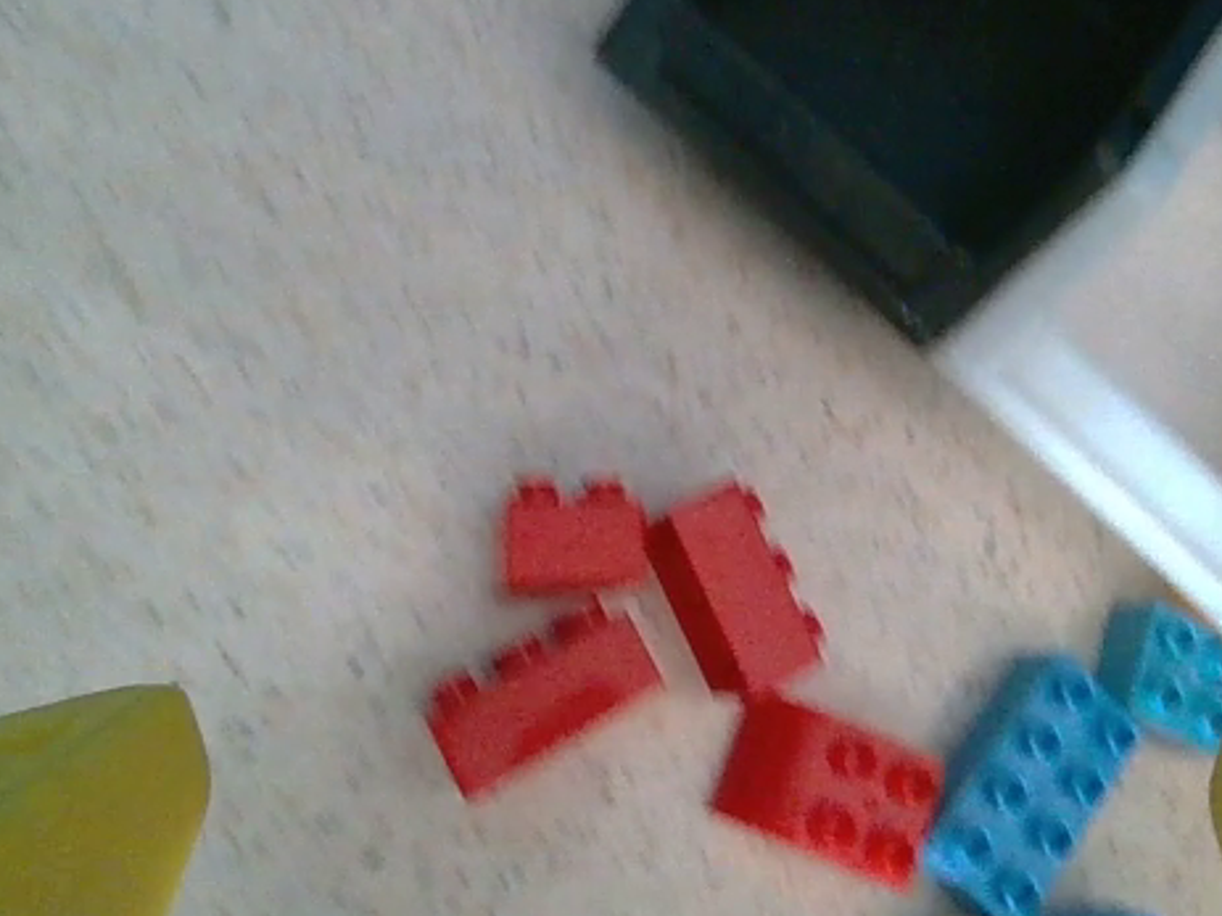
Q: I'd like to know the distance between the red brick at (x=732, y=587) and the blue bricks at (x=1030, y=785). (Unit: centimetres) Tell me briefly.
A: ~9.4 cm
Q: Whats the length of the red brick at (x=732, y=587)
(Unit: centimetres) Tell me briefly.
A: Looks like 4.8 cm.
